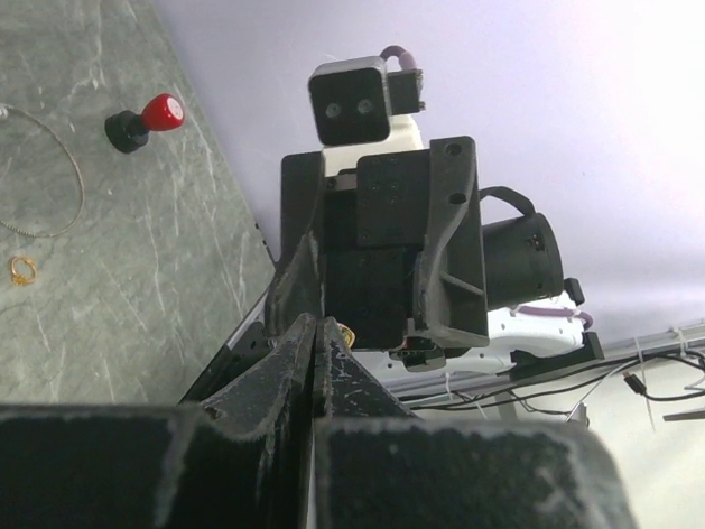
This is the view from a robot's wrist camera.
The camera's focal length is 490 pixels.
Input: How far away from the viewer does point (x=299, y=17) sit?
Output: Somewhere near 671 mm.
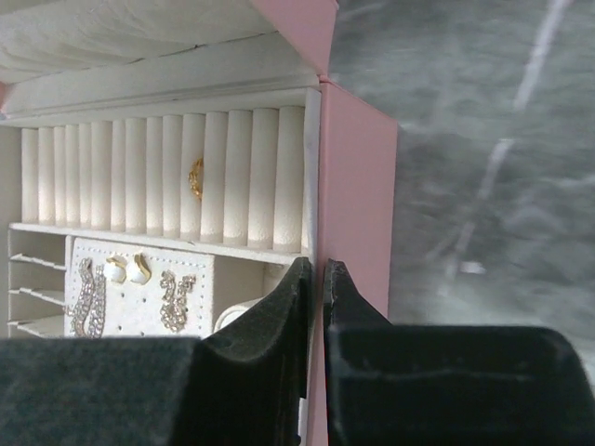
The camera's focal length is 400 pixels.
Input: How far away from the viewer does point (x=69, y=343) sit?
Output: Somewhere near 36 mm.
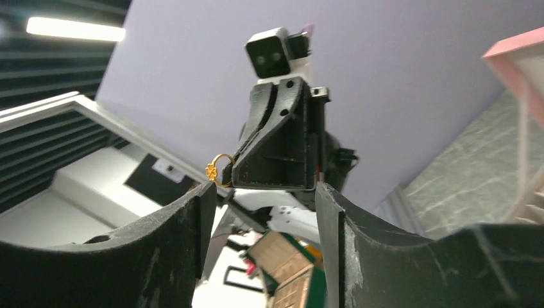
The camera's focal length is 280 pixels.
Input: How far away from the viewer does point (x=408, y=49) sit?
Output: Somewhere near 646 mm.
